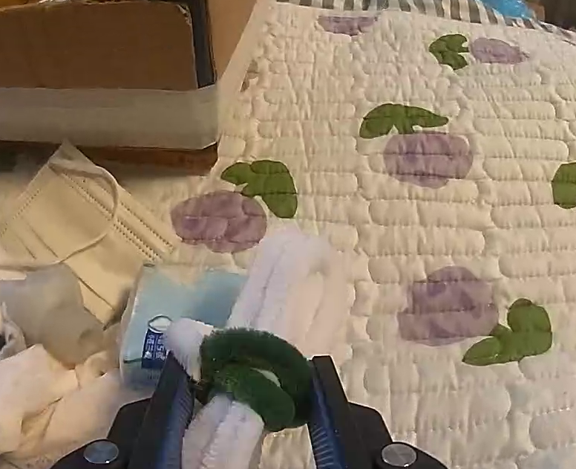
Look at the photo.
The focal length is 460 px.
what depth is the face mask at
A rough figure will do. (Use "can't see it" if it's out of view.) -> around 20 cm
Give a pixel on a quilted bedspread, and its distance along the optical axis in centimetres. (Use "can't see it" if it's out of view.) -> x=511, y=195, 22 cm
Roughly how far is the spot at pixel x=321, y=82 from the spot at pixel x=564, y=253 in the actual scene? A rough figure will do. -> around 18 cm
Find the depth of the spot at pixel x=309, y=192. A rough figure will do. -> around 23 cm
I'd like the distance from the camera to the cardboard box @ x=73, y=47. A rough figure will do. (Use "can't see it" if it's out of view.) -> around 16 cm
